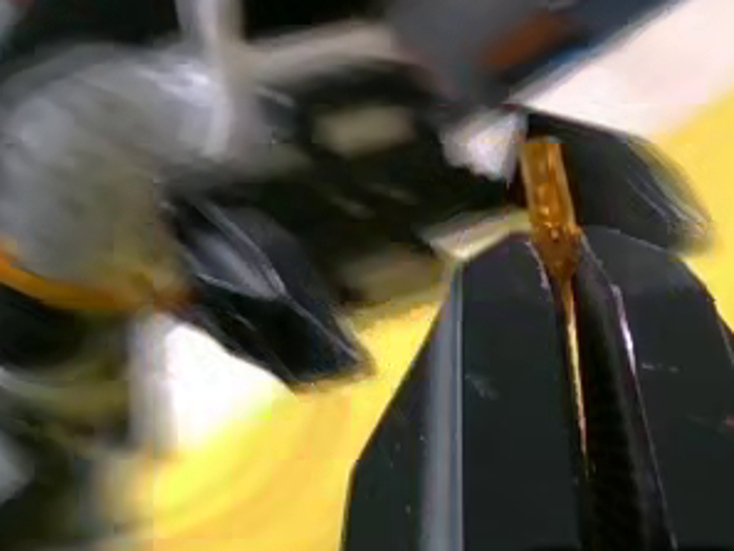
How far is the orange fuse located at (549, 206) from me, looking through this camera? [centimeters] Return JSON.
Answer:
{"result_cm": 10.0}
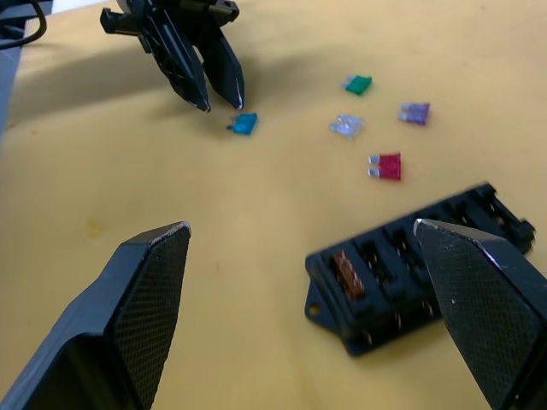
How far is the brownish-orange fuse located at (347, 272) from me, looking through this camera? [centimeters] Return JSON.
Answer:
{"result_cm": 13.3}
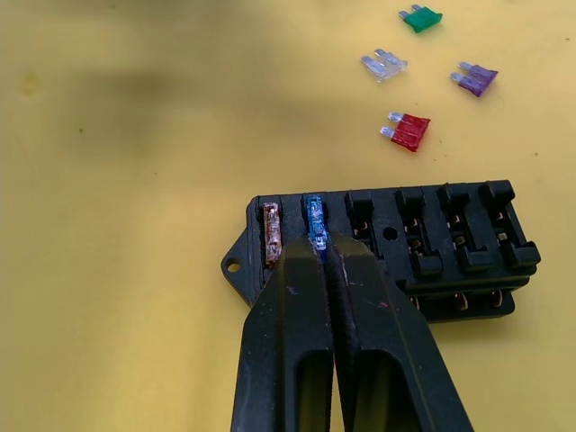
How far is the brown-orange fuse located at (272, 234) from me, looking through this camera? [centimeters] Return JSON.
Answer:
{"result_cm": 11.8}
